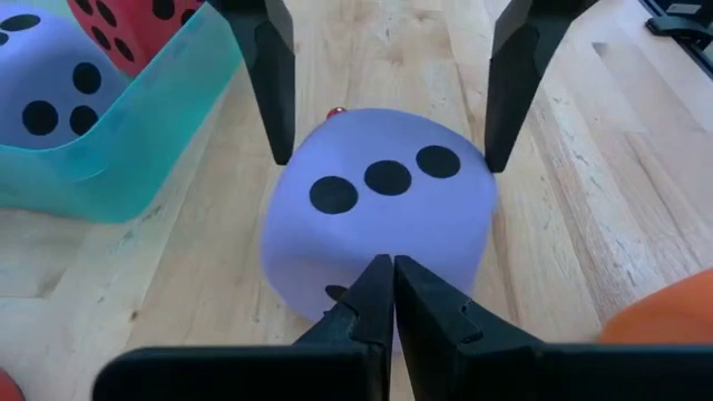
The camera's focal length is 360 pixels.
**Question:** Looking at this photo, what's the depth of point column 175, row 135?
A. 0.471m
B. 0.232m
**Answer:** B

**Question:** distance from camera to point column 221, row 80?
A. 0.279m
B. 0.130m
**Answer:** A

**Question:** Based on this photo, what's the distance between point column 175, row 135 and point column 221, row 80?
A. 0.014m
B. 0.041m
C. 0.024m
D. 0.071m
**Answer:** D

**Question:** What is the direct line distance between point column 455, row 315 and point column 165, row 64?
A. 0.136m
B. 0.339m
C. 0.086m
D. 0.215m
**Answer:** D

**Question:** Compared to point column 611, row 211, how much farther from the lens is point column 548, row 77?
A. 0.040m
B. 0.027m
C. 0.058m
D. 0.085m
**Answer:** D

